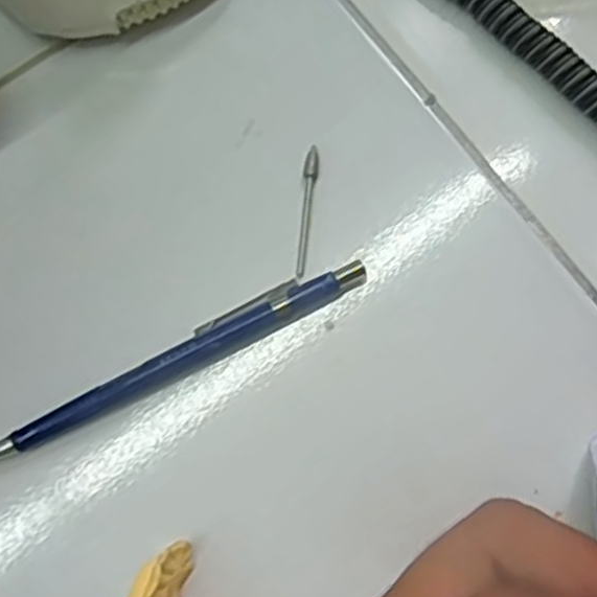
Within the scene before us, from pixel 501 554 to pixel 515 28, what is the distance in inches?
7.23

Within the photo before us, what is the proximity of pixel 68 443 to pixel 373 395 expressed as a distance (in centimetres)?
9.8

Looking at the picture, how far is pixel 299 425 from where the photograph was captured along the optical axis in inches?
9.95

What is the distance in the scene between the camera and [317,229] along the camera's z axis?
270 millimetres

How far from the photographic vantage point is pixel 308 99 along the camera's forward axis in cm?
28.0

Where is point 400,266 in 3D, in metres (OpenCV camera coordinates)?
(0.035, -0.011, 0.264)

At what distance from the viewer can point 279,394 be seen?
0.258 meters

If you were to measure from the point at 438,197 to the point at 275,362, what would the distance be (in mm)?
79

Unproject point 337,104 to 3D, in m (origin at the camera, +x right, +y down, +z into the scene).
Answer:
(0.014, -0.069, 0.280)

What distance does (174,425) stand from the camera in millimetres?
260

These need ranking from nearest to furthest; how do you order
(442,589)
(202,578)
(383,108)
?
1. (442,589)
2. (202,578)
3. (383,108)

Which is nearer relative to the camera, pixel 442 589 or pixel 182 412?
pixel 442 589

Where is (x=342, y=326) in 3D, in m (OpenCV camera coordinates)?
(0.015, 0.009, 0.261)

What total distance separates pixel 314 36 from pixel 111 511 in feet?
0.578

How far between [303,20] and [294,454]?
15.4 cm

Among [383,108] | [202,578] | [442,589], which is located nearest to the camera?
[442,589]

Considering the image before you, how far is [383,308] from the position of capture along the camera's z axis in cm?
26.1

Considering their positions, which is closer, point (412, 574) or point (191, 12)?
point (412, 574)

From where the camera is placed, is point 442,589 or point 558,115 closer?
point 442,589

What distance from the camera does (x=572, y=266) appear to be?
0.853 ft

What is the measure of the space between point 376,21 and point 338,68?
23mm

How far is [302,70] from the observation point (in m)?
0.282

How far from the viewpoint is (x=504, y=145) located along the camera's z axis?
0.887 ft
